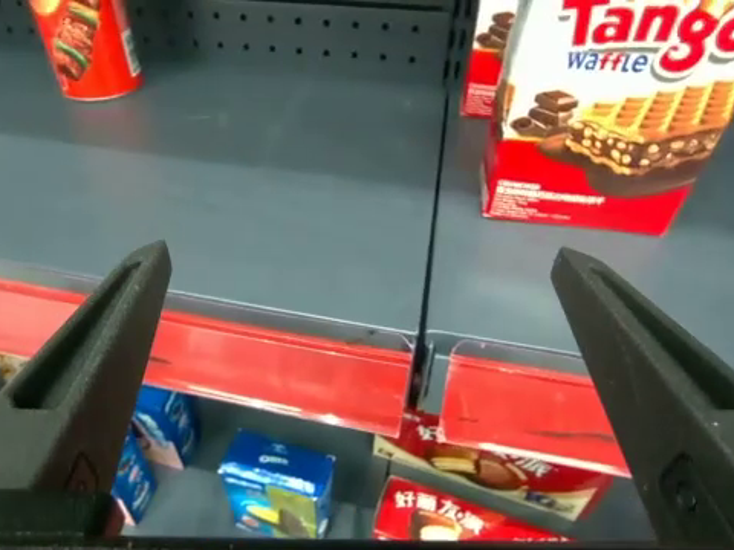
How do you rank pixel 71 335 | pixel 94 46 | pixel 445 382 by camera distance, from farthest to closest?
pixel 94 46, pixel 445 382, pixel 71 335

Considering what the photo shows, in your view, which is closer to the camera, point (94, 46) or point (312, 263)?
point (312, 263)

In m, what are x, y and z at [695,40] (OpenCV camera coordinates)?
(0.140, -0.101, 0.223)

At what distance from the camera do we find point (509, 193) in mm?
280

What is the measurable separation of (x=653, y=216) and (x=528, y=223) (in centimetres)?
6.4

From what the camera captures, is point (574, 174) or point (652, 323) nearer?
point (652, 323)

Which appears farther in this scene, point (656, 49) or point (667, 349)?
point (656, 49)

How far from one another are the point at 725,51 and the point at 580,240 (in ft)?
0.33

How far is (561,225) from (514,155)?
2.02 inches

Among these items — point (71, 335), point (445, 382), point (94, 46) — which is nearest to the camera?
point (71, 335)

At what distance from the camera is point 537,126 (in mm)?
257

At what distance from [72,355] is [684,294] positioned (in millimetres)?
266

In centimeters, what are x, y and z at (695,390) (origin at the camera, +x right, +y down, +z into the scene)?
(5.3, 1.9, 8.5)

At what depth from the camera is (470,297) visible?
0.25 meters

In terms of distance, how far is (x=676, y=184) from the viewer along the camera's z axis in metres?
0.27

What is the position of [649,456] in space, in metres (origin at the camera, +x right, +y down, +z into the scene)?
(0.049, 0.032, 0.090)

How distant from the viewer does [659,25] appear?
0.22 m

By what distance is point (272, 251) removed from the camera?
257 millimetres

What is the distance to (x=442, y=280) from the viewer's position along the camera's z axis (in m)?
0.25

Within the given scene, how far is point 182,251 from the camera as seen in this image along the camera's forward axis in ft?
0.83

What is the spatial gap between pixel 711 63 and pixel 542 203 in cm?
9.4

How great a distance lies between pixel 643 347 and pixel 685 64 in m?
0.20

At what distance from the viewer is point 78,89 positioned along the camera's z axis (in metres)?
0.37
